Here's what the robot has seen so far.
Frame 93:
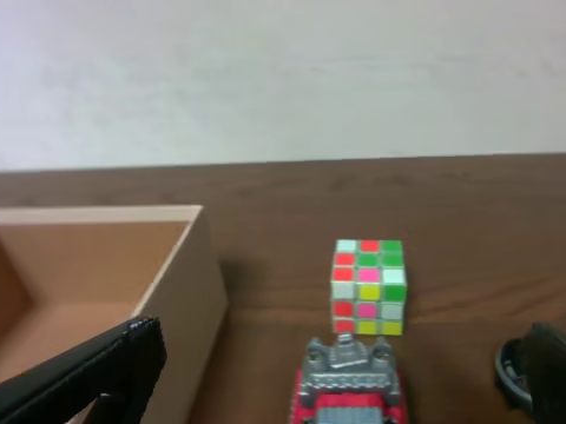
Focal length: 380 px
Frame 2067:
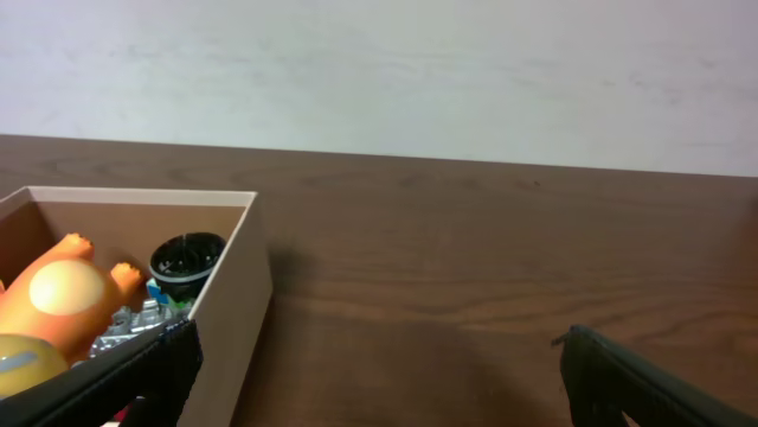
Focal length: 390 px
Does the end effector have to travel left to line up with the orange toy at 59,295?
yep
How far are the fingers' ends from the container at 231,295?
17.7 centimetres
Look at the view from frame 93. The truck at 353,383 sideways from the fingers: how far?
right 0.7 centimetres
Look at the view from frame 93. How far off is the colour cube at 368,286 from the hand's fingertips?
19.1 centimetres
